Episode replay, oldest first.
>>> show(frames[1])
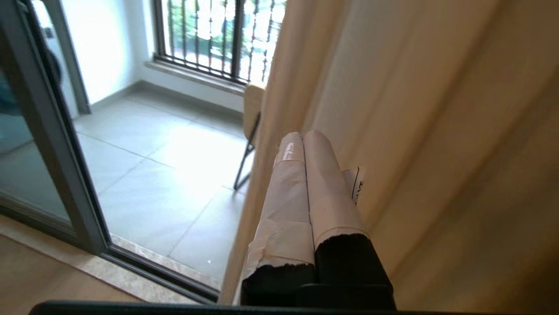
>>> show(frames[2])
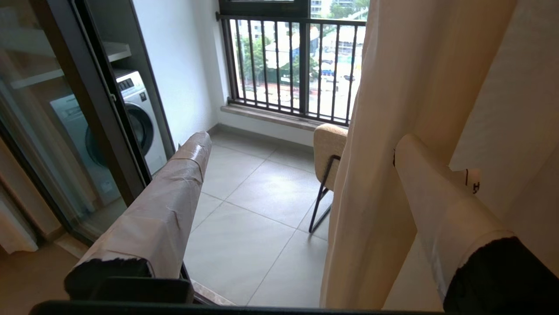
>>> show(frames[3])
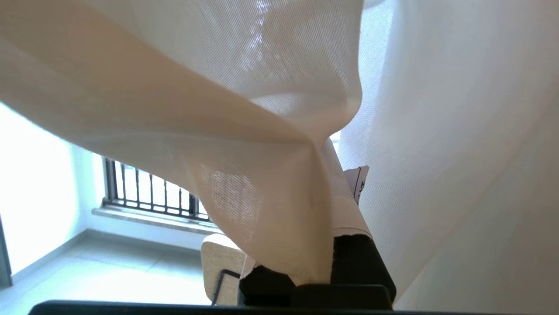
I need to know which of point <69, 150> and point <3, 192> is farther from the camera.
point <69, 150>
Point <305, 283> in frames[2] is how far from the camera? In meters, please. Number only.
1.52
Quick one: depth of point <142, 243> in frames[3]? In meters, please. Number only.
2.35
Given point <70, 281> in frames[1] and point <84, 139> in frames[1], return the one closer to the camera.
point <70, 281> in frames[1]
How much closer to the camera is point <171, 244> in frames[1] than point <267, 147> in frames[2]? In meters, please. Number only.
1.11
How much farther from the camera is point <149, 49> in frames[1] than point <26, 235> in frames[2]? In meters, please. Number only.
0.83
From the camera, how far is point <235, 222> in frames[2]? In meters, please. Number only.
1.90
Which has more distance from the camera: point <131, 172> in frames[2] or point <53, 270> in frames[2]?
point <53, 270> in frames[2]
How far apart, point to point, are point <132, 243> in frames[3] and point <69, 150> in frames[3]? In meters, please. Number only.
0.89
